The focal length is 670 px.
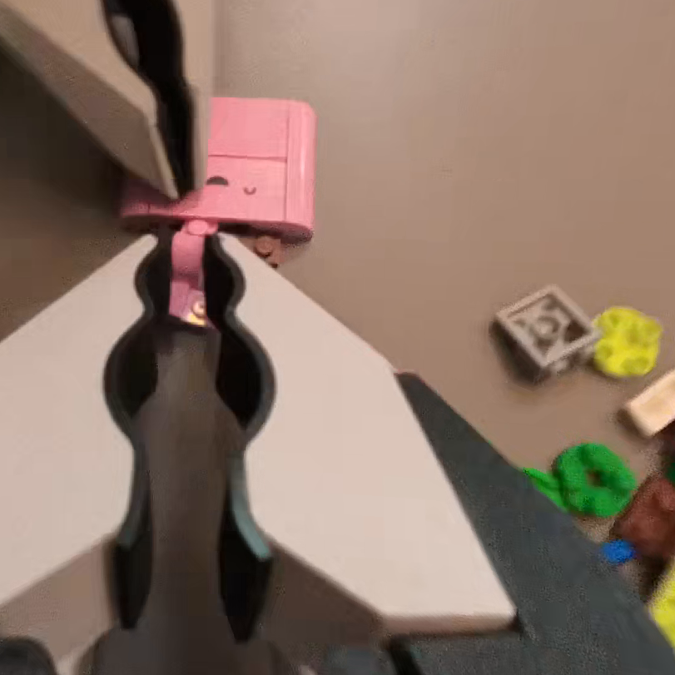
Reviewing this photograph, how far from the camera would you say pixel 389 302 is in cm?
16.9

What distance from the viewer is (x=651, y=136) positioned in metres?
0.191

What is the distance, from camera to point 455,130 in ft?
0.593

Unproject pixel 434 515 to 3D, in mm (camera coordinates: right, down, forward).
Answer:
(9, 19, 79)

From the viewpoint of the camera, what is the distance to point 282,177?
0.520 ft

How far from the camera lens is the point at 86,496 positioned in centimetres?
7.2

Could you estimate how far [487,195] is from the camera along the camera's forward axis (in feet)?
0.587

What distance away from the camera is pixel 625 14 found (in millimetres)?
197

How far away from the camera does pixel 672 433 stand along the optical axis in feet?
0.580

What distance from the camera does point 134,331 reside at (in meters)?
0.097
